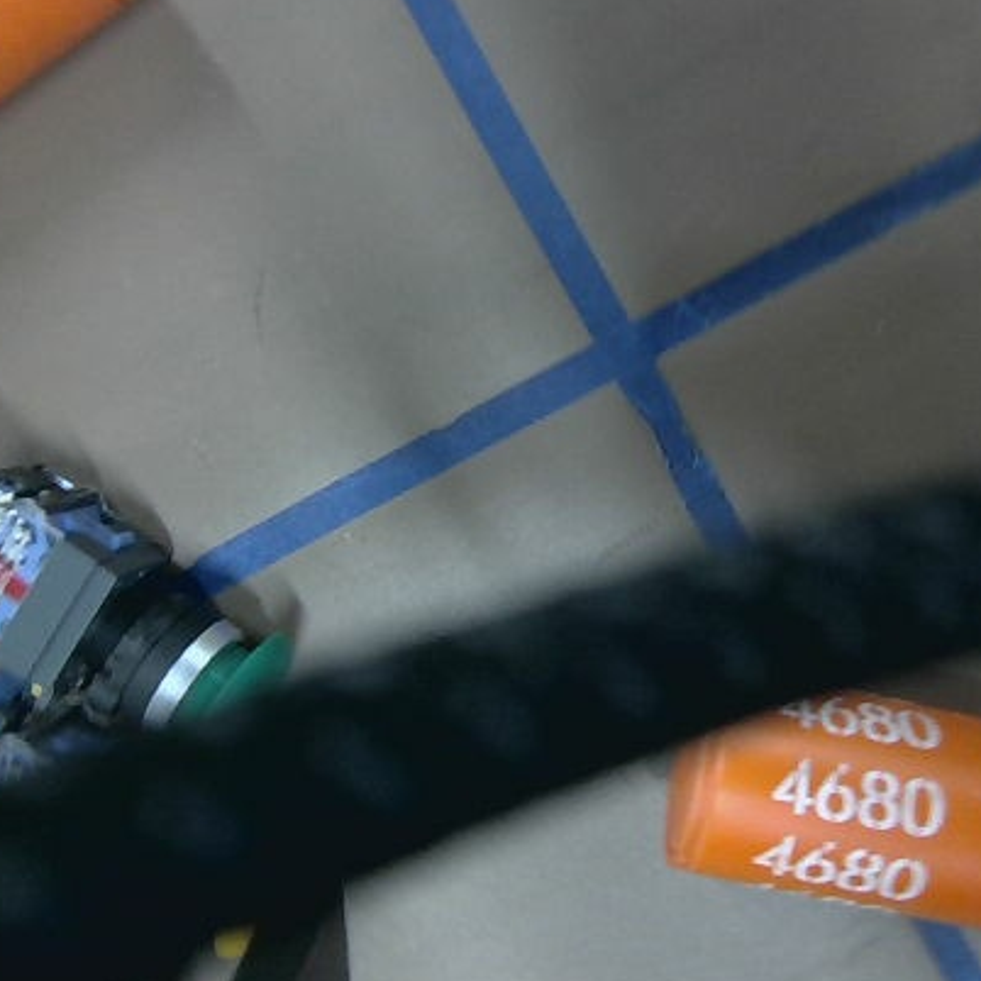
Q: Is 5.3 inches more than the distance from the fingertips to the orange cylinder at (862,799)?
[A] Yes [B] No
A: A
